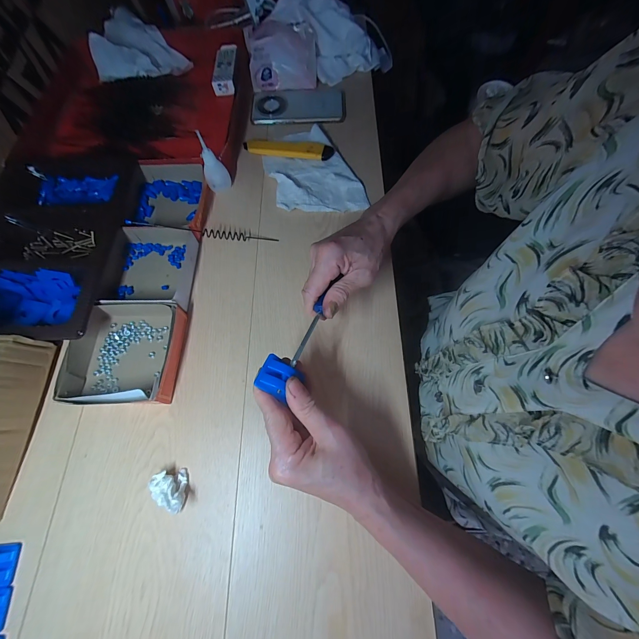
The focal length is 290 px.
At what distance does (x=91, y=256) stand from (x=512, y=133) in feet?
1.842

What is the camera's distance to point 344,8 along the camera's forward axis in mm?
531

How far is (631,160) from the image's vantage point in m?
0.199

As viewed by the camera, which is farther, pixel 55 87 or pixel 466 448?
pixel 55 87

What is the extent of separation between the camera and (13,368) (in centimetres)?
32.2

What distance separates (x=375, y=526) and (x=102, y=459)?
307 millimetres

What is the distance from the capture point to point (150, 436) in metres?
0.341

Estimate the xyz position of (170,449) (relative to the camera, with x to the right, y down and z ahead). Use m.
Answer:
(-0.169, 0.148, 0.332)

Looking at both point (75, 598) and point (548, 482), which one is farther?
point (75, 598)

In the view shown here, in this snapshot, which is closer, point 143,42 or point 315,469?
point 315,469

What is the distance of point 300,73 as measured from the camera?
52.1 centimetres

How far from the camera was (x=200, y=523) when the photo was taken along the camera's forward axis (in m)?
0.305

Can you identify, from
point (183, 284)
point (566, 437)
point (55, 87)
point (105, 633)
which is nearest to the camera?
point (566, 437)

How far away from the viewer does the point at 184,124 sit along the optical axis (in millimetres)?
527

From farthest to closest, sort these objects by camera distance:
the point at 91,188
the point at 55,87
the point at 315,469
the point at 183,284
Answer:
1. the point at 55,87
2. the point at 91,188
3. the point at 183,284
4. the point at 315,469

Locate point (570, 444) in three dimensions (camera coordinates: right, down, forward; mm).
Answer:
(166, 83, 193)

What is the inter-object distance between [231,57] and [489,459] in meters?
0.738

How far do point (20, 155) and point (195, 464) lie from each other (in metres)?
0.561

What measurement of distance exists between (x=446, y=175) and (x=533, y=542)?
0.356 meters

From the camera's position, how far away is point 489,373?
257mm

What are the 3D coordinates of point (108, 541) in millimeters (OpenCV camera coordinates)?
(-218, 230, 302)

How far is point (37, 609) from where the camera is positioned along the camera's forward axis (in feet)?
0.924

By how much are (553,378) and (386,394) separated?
172mm
